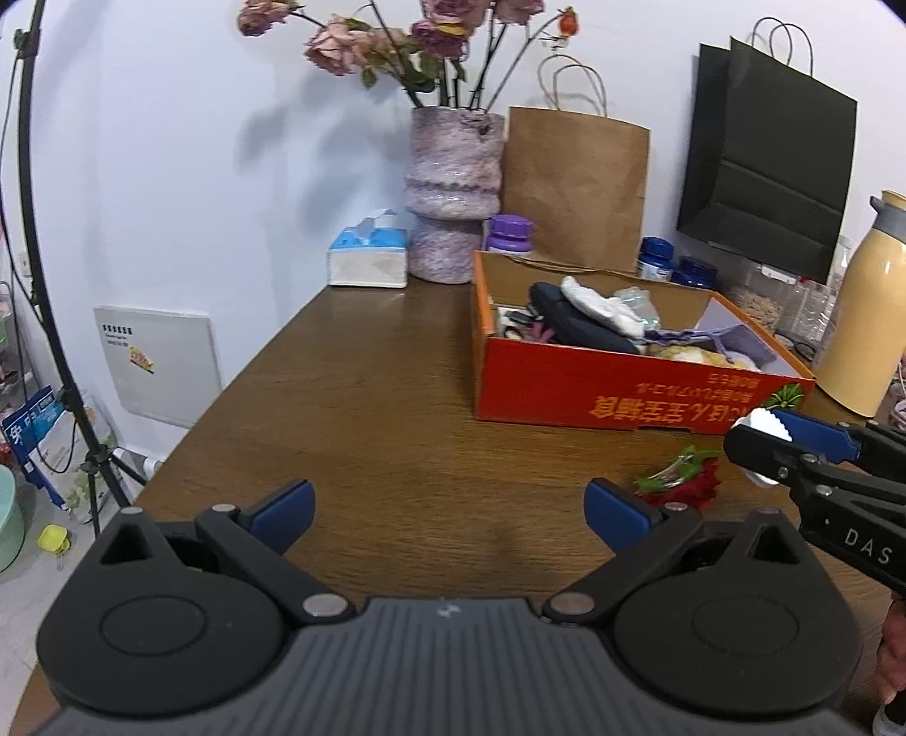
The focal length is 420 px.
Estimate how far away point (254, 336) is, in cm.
78.5
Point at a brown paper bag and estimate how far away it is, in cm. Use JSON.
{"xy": [573, 170], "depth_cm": 50.5}
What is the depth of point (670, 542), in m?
0.076
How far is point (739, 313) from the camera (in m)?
0.422
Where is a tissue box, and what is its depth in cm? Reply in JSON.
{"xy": [366, 254], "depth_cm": 51.1}
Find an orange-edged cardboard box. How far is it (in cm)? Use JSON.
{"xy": [524, 381], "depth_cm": 29.4}
